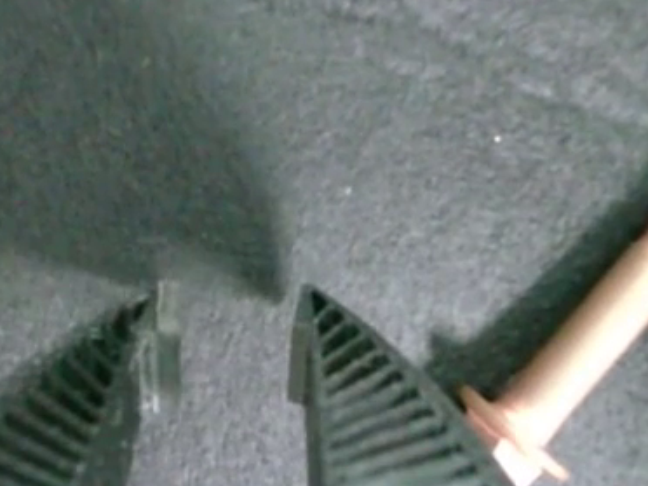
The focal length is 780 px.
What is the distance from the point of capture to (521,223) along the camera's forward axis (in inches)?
5.41

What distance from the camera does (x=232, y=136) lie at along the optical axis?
129mm

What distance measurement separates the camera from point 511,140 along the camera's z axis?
13.5 centimetres

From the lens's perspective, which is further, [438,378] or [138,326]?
[438,378]

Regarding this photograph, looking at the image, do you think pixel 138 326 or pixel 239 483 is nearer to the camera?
pixel 138 326

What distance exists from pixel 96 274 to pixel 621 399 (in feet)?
0.307

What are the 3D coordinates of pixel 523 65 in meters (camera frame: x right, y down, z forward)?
(0.032, -0.029, 0.133)

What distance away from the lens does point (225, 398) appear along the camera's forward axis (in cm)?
13.7

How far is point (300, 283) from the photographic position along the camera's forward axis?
135mm

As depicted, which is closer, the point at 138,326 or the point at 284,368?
the point at 138,326

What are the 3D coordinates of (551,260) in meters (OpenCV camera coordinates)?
(0.038, 0.003, 0.139)

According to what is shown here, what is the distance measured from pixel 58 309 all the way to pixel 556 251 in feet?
0.279

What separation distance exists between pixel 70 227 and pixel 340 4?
0.058 meters

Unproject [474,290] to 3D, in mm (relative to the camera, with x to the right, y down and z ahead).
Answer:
(26, 8, 139)

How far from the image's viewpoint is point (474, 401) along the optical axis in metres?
0.132

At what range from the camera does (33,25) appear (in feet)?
0.399

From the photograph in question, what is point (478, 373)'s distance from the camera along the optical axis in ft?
0.463

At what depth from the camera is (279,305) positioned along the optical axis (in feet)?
0.442

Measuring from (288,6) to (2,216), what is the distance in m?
0.059

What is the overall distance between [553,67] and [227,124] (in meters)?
0.054

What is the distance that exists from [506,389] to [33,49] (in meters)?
0.097
